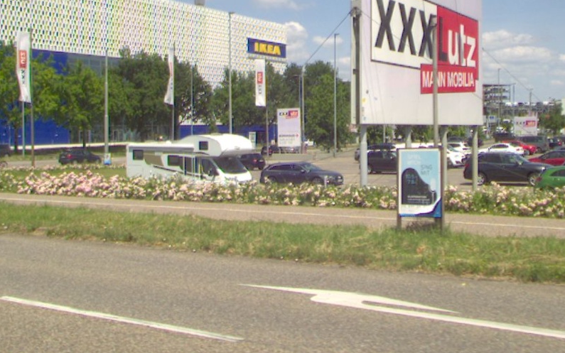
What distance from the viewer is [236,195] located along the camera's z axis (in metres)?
16.5

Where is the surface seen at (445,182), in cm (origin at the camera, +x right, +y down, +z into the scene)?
(212, 7, 906)

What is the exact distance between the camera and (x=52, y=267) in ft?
28.6

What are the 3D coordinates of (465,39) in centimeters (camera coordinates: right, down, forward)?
(527, -379, 1979)

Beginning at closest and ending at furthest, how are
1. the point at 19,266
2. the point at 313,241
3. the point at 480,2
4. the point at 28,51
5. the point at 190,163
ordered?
1. the point at 19,266
2. the point at 313,241
3. the point at 480,2
4. the point at 190,163
5. the point at 28,51

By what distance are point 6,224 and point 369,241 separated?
23.0 ft

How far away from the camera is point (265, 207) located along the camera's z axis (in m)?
14.7

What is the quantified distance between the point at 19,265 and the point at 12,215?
450 centimetres

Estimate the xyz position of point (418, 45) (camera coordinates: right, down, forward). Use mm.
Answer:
(3363, -3102, 17011)

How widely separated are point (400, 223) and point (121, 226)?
4541 mm

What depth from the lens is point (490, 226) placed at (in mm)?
11126

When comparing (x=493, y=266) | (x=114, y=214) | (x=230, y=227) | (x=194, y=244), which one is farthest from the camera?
(x=114, y=214)

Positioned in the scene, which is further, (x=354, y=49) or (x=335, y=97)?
(x=335, y=97)

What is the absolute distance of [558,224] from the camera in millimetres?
11241

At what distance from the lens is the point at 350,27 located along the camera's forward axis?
1461 cm

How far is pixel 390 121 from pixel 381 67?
4.12 ft

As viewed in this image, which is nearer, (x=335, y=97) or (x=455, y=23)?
(x=455, y=23)

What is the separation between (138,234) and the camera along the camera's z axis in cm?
1091

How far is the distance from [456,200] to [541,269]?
239 inches

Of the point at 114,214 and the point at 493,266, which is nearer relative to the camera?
the point at 493,266

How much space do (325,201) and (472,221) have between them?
3.96m

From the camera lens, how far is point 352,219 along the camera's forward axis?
40.3 feet

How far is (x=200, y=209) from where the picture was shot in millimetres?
14214
